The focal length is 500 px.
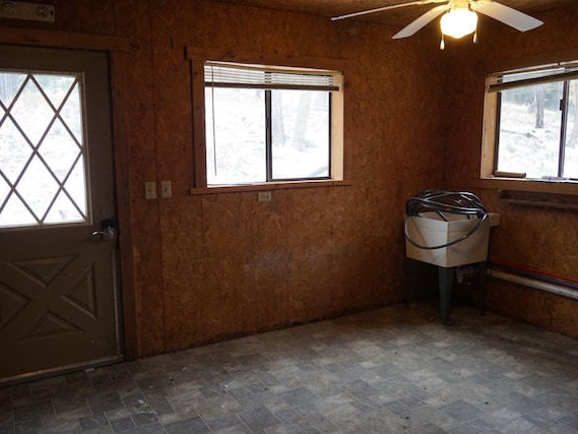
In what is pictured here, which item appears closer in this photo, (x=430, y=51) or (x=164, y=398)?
(x=164, y=398)

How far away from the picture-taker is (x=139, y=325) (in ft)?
11.4

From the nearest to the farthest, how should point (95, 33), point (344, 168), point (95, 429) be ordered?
point (95, 429) → point (95, 33) → point (344, 168)

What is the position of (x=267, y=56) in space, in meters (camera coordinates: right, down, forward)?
(-0.16, -1.18, 3.69)

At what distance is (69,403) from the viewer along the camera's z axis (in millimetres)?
2903

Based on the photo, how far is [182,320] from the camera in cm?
364

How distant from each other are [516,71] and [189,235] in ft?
9.53

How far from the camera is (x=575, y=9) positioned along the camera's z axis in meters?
3.64

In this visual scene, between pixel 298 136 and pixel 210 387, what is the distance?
2029 mm

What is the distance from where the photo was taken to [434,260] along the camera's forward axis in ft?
13.4

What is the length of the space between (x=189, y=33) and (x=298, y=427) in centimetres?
258

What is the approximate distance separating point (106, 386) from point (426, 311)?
2.72 metres

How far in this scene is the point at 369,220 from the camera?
4.40 m

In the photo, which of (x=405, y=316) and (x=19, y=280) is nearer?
(x=19, y=280)

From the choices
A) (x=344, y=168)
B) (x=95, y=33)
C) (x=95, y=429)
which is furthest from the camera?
(x=344, y=168)

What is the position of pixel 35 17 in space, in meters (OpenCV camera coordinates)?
(-1.48, -1.16, 2.91)

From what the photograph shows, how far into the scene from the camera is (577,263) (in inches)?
150

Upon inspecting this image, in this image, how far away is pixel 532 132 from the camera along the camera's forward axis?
160 inches

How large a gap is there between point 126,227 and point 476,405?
2422mm

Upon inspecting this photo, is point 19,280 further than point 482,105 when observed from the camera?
No

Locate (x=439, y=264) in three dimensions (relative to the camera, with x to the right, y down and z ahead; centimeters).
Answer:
(121, 38, 402)

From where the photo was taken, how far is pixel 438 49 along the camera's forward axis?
4.55 m

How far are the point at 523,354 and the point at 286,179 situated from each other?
7.10 ft
